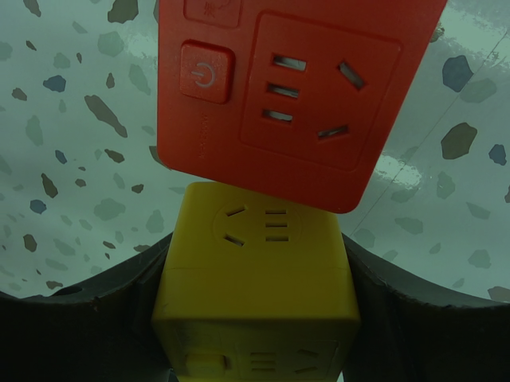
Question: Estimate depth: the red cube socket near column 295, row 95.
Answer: 7.6 cm

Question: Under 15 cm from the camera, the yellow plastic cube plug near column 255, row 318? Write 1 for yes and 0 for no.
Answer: 1

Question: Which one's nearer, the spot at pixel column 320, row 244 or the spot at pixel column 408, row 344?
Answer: The spot at pixel column 408, row 344

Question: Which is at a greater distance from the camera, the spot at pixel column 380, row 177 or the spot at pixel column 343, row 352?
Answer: The spot at pixel column 380, row 177

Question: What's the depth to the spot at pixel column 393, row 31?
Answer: 6.4 cm

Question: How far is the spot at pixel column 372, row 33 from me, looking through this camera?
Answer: 6.5 cm

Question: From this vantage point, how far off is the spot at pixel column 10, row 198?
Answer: 23.7 cm

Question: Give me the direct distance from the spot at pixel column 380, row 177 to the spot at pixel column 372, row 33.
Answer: 11.6 cm

